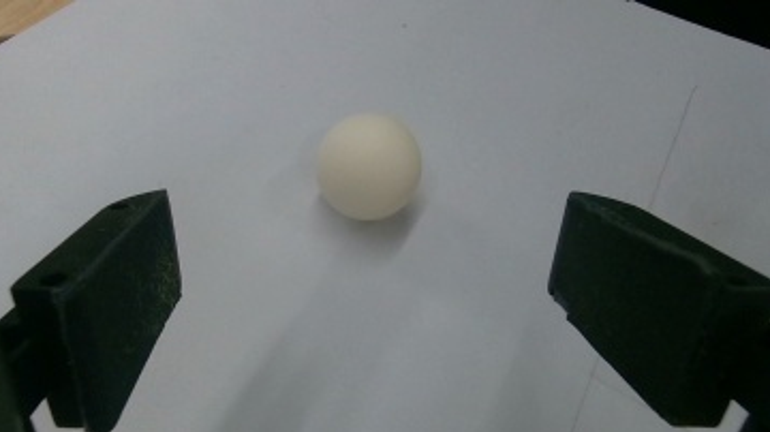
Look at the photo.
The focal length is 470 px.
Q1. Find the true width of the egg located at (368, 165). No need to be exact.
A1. In reality, the egg located at (368, 165) is 4 cm wide.

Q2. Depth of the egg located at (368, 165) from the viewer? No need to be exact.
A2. The z-distance from the camera to the egg located at (368, 165) is 16 cm.

